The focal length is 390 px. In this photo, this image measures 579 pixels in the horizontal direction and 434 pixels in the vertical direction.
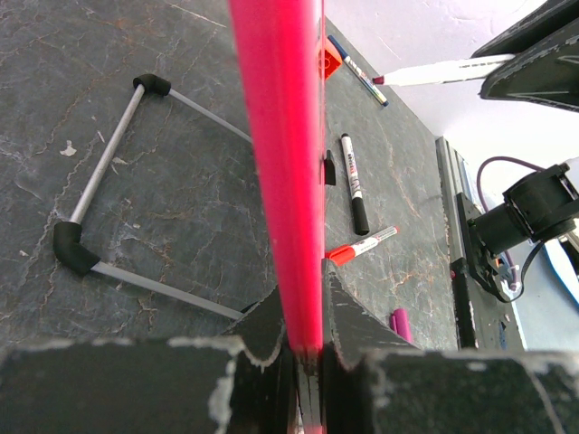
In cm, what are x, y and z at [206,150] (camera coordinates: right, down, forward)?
(-5.8, -4.7, 28.4)

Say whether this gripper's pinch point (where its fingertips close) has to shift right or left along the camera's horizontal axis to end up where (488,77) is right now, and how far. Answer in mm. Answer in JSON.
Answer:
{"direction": "right", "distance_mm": 90}

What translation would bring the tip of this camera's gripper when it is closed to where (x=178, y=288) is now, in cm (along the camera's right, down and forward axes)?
(-6.6, 1.9, 6.2)

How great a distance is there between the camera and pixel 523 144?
77.9cm

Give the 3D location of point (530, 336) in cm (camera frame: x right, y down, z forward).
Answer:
(34.3, 17.1, 53.0)

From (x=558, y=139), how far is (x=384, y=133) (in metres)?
0.448

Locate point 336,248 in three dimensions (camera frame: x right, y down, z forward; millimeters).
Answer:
(40, 26, 329)

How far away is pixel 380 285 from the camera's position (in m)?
0.342

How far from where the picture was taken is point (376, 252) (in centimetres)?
36.8

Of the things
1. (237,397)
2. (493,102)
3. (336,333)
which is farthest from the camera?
(493,102)

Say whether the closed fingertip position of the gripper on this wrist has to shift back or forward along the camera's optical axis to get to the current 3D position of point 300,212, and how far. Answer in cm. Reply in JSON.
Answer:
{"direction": "back", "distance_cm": 9.1}

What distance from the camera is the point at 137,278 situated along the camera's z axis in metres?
0.198

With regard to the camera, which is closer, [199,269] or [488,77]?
[488,77]

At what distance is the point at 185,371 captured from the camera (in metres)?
0.034

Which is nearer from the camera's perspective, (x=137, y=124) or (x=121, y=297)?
(x=121, y=297)

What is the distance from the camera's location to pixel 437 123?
0.793 metres

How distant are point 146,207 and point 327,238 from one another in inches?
6.00

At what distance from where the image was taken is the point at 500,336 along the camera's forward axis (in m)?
0.454

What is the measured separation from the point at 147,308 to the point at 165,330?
0.014m

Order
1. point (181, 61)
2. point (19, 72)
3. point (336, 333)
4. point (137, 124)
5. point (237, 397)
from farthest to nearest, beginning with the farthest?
point (181, 61), point (137, 124), point (19, 72), point (336, 333), point (237, 397)

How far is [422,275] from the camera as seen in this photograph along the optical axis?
0.406 m

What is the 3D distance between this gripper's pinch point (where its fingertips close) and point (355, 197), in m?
0.243

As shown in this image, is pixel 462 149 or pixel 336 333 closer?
pixel 336 333

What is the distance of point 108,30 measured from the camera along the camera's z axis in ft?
0.921

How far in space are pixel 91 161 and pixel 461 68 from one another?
196mm

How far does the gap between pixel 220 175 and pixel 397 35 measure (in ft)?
1.881

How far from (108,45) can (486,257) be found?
50.7cm
